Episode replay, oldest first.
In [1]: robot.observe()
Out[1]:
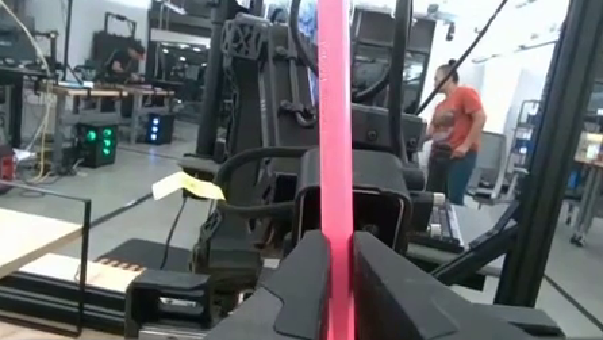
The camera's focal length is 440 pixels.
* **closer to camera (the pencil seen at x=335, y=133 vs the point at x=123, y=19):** The pencil seen at x=335, y=133
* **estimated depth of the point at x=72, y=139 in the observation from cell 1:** 4.38 m
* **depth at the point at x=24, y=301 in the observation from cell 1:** 0.58 m
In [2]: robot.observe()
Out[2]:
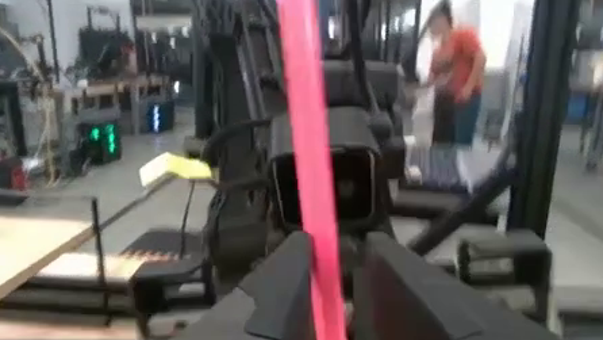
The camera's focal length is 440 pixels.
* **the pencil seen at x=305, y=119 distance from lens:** 0.10 m
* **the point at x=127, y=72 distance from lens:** 5.01 m
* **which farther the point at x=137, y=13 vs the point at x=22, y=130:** The point at x=137, y=13
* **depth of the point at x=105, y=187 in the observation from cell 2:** 3.96 m
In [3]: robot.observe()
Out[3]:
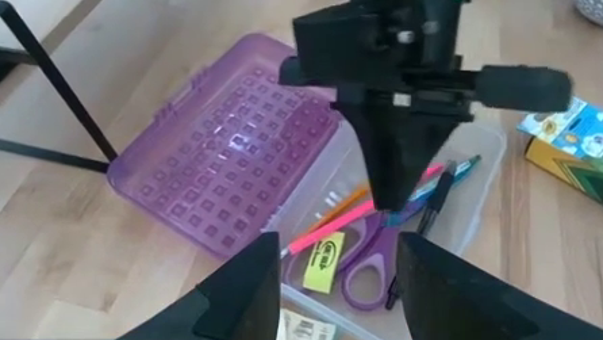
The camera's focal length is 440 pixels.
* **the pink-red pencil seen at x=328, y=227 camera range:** 0.33 m
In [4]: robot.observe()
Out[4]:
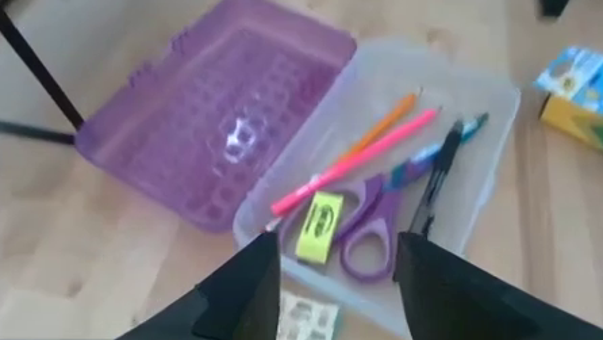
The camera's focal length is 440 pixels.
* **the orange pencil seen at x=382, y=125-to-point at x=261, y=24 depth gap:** 0.08 m
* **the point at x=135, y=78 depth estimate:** 0.36 m
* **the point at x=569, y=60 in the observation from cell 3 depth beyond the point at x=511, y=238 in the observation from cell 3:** 0.12 m
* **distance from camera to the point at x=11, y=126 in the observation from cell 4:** 0.37 m
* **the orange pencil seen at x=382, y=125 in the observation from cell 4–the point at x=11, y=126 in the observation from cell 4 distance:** 0.31 m
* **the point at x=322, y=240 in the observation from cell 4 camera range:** 0.28 m
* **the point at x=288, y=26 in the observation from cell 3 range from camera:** 0.52 m
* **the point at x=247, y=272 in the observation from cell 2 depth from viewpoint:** 0.57 m
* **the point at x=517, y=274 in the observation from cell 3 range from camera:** 0.33 m
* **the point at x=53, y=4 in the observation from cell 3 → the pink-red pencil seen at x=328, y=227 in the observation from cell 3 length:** 0.25 m
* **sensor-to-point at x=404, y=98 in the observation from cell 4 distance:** 0.37 m
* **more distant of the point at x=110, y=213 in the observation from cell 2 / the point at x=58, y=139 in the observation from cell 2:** The point at x=58, y=139 in the observation from cell 2
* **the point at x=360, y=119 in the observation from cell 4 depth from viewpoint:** 0.36 m
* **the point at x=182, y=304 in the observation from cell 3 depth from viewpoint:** 0.07 m
